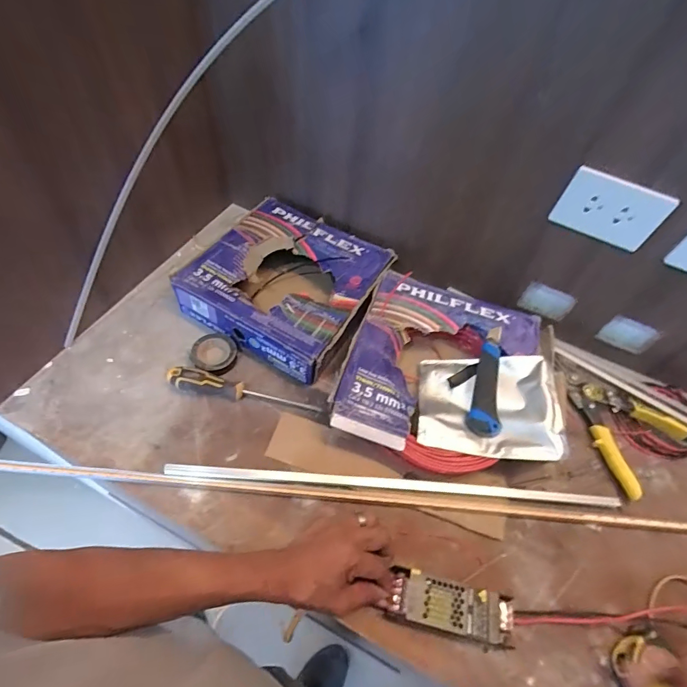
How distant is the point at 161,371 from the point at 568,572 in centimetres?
61.2

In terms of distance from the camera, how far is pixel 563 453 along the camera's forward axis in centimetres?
50.5

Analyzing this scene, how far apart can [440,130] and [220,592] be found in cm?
68.9

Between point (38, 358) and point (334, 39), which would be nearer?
point (334, 39)

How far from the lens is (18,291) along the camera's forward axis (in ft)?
1.61

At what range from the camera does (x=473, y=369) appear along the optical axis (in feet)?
1.99

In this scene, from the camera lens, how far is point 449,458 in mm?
528

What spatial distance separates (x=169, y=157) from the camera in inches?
24.82

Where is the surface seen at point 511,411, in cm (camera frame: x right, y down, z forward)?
(23.0, 9.4, 55.1)

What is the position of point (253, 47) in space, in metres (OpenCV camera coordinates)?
(-0.115, -0.377, 0.512)

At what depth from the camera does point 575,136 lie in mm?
487

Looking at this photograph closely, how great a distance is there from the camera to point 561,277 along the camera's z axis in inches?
24.57

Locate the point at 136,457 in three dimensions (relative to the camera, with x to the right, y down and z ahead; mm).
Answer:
(-272, 151, 530)

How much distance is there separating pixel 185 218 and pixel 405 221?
0.41 meters

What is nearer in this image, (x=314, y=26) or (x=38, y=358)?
(x=314, y=26)

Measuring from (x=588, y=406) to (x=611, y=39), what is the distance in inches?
18.41

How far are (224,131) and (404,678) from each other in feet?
4.59

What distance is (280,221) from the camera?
28.35 inches

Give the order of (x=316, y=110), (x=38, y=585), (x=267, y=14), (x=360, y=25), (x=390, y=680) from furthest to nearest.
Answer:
(x=390, y=680)
(x=316, y=110)
(x=360, y=25)
(x=267, y=14)
(x=38, y=585)

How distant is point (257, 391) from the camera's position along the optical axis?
0.60 metres

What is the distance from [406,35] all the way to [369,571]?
66.3 cm

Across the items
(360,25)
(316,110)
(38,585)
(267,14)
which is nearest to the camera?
(38,585)

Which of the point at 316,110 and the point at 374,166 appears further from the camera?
the point at 374,166
